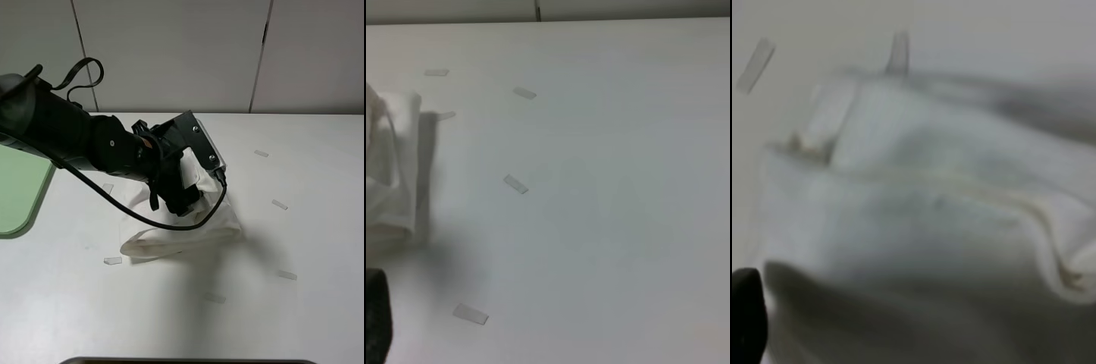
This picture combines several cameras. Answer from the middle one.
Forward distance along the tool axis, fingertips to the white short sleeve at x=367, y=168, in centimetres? ~26.1 centimetres
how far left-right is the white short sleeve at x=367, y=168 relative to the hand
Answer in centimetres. Left 15.3 centimetres
